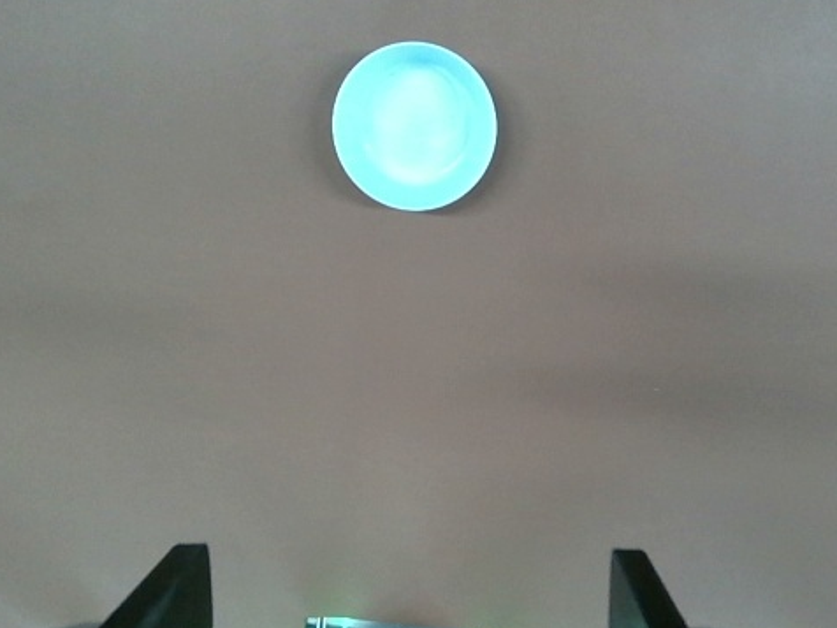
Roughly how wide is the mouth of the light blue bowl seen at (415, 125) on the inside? 11.4 cm.
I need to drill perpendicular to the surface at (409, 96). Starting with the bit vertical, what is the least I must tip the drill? 4°.
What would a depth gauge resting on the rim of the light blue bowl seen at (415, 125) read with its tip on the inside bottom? 2.3 cm.
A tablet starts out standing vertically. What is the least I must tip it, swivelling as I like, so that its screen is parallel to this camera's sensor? 71°.
